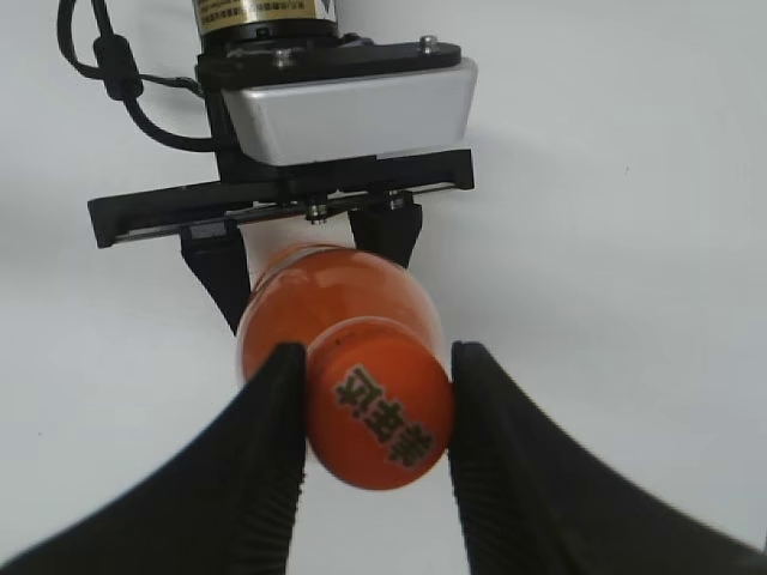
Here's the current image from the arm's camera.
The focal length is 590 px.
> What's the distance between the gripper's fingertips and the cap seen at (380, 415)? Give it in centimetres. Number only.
1.7
